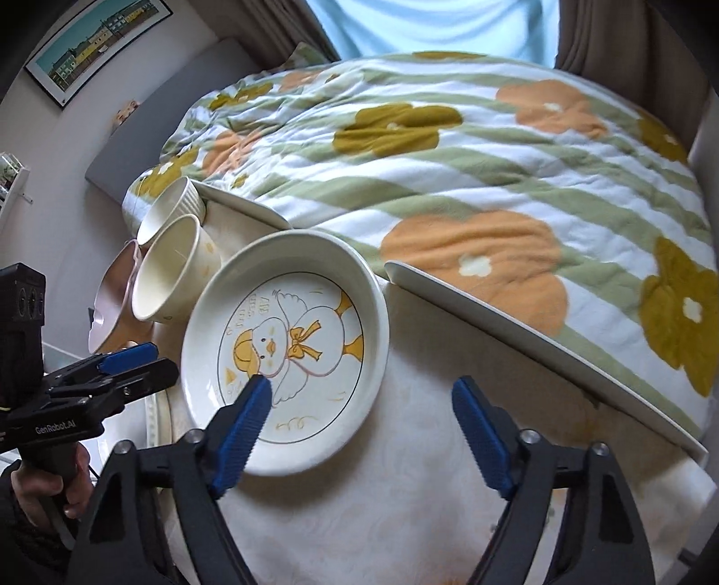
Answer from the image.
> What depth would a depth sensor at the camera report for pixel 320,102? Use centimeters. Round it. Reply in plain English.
Maybe 70 cm.
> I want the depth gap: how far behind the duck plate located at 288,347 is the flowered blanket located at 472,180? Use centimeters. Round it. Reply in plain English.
Around 21 cm deeper.
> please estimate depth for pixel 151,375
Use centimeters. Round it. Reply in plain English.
Roughly 13 cm from the viewpoint.
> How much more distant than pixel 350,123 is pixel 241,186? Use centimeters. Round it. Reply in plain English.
Something like 9 cm.
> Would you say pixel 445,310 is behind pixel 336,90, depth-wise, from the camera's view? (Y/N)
N
